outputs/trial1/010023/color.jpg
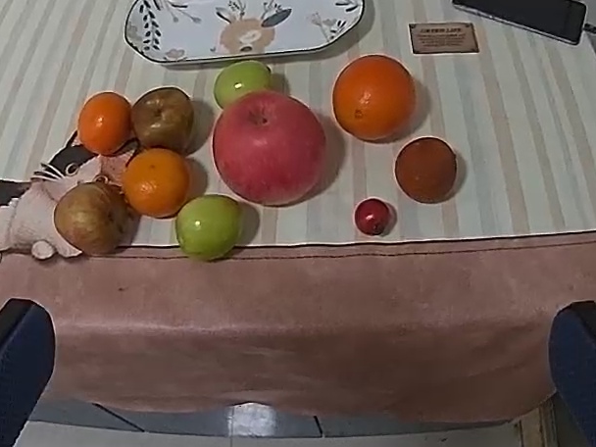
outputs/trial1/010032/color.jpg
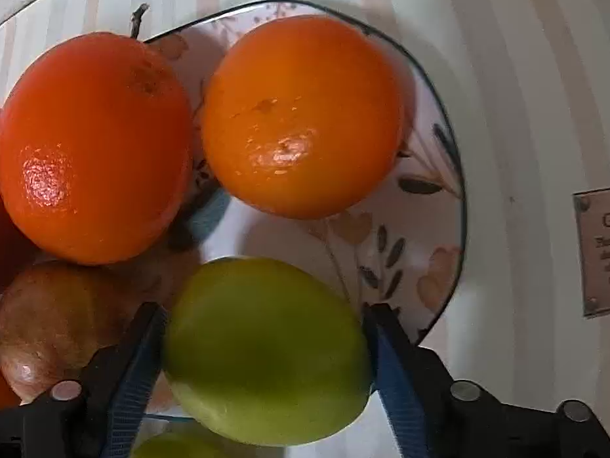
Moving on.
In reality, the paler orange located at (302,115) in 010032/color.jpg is six centimetres wide.
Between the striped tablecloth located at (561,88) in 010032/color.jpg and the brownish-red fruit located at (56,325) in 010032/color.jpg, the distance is twenty-one centimetres.
